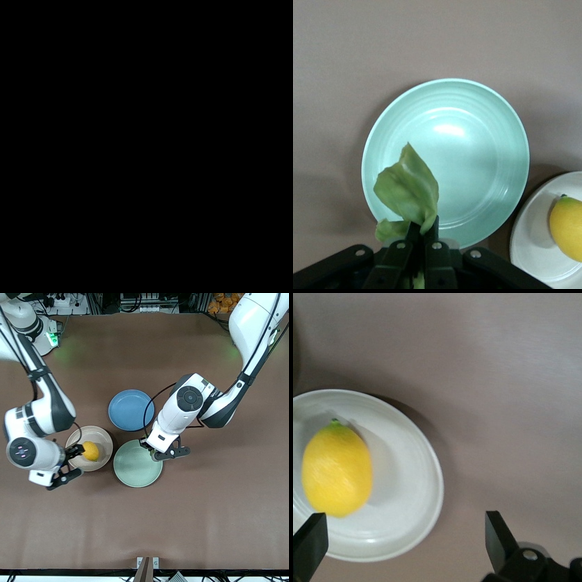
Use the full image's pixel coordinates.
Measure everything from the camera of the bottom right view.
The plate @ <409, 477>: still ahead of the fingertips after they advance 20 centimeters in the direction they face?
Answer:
no
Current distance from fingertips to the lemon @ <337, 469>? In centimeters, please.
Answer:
About 8.9 centimeters from the lemon @ <337, 469>.
